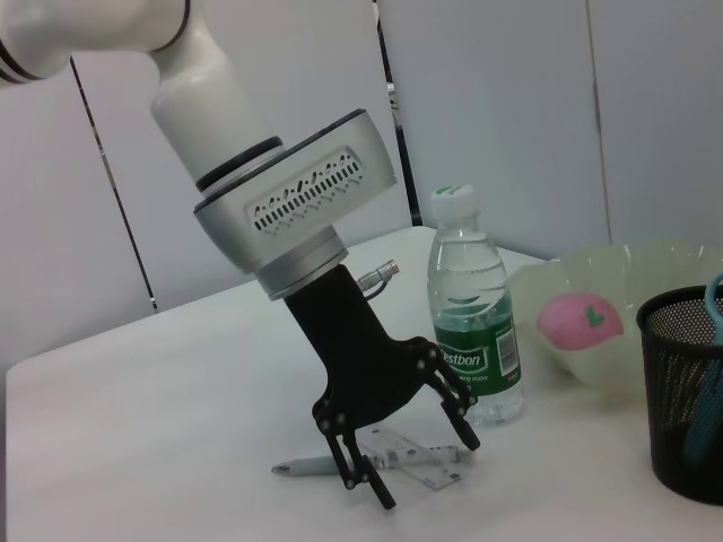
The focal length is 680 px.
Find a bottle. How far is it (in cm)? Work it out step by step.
Location: (470, 302)
Endpoints: (447, 188), (494, 424)
Apparent span = √((494 − 447)² + (424 − 188)²) = 241 px
True span ≈ 18.1 cm
Distance from the camera = focal length × true span ÷ apparent span = 680 × 18.1 ÷ 241 = 51.1 cm
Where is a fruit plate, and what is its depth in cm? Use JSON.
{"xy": [626, 273], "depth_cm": 64.7}
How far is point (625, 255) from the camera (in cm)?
65.1
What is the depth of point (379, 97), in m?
1.005
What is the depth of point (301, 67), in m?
0.946
